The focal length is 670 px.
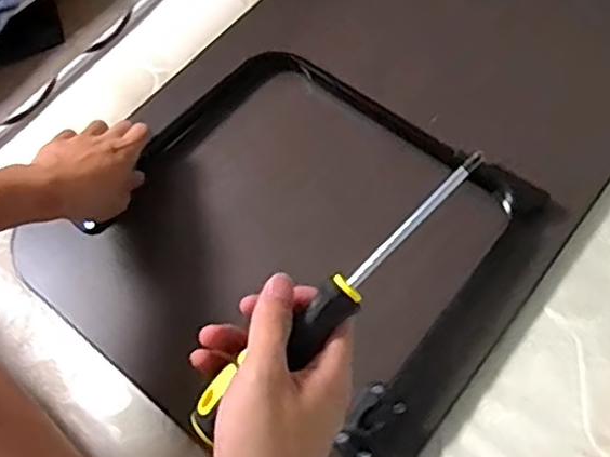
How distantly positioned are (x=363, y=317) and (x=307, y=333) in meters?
0.19

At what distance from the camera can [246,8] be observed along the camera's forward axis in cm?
71.4

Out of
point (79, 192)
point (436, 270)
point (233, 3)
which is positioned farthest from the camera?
point (233, 3)

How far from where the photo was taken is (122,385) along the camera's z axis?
54.1 cm

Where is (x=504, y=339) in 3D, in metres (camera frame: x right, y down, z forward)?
(0.159, 0.088, 0.536)

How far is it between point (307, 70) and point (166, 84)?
145 millimetres

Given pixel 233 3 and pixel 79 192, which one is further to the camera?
pixel 233 3

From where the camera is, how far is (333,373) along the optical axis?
0.33 metres

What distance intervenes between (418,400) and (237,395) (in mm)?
232

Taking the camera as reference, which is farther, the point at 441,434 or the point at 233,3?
the point at 233,3

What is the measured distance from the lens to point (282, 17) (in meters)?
0.69

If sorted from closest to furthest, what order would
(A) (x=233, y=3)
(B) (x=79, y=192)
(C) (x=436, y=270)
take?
1. (B) (x=79, y=192)
2. (C) (x=436, y=270)
3. (A) (x=233, y=3)

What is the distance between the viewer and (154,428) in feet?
1.72

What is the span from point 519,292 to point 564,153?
0.485 ft

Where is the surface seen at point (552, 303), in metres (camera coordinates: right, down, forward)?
(0.201, 0.060, 0.545)

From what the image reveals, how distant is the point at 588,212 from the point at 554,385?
0.15 m

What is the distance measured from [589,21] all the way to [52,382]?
1.982 feet

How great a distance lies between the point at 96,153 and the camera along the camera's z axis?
1.727 ft

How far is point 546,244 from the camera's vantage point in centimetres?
55.8

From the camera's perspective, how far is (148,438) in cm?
52.0

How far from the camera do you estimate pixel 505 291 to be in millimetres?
543

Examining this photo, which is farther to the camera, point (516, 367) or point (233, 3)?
point (233, 3)

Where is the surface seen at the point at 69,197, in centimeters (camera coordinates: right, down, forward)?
(-16.8, -2.3, 48.0)
